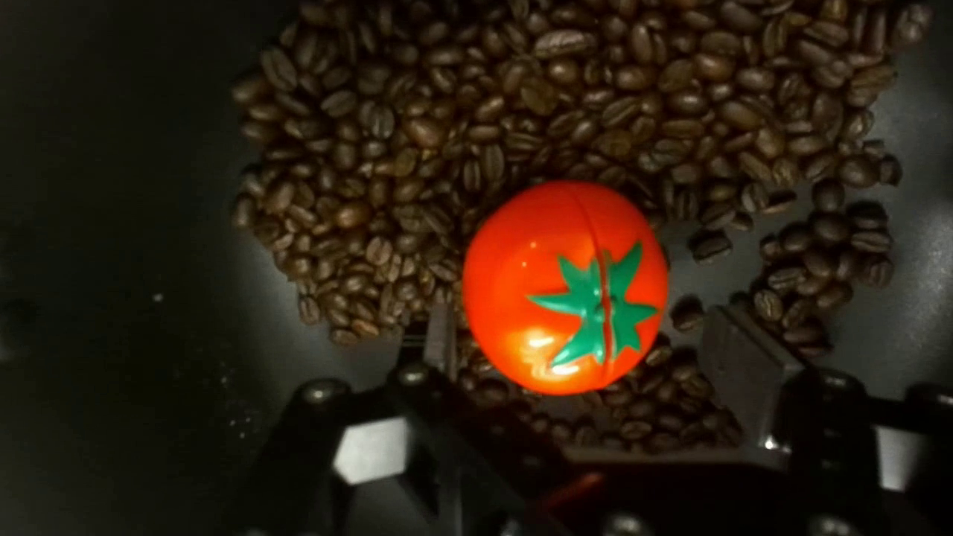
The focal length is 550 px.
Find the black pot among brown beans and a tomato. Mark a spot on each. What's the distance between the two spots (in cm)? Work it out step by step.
Black pot among brown beans: pixel (417, 134), depth ≈ 15.9 cm
Tomato: pixel (558, 290), depth ≈ 13.4 cm
Offset in the image plane ≈ 5.8 cm
Depth offset = 15.9 - 13.4 = 2.5 cm
Total distance = √(offset in the image plane² + depth offset²) = √(5.8² + 2.5²) = 6.3 cm
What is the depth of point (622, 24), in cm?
13.9
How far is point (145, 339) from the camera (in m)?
0.149
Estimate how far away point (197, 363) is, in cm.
17.0
